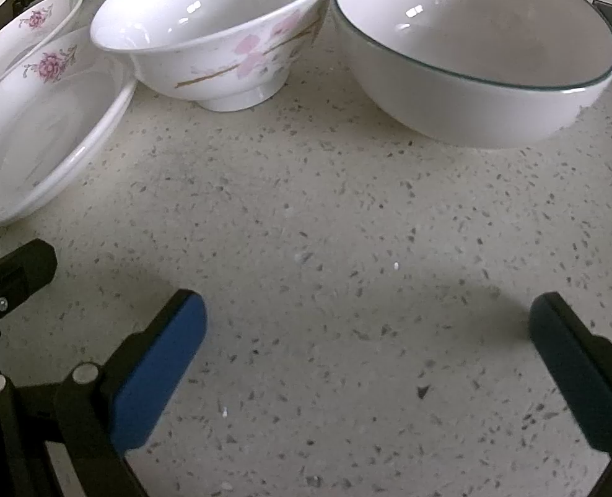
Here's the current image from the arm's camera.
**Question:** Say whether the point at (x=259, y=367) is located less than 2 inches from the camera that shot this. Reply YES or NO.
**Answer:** NO

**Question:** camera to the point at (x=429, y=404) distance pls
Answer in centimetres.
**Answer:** around 10.0 centimetres

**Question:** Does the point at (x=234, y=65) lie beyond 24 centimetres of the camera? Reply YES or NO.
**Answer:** NO

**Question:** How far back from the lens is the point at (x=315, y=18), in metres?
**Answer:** around 0.122 metres

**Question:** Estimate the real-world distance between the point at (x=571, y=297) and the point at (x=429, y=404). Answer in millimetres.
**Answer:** around 61 millimetres

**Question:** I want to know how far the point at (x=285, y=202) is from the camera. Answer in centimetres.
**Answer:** around 13.8 centimetres

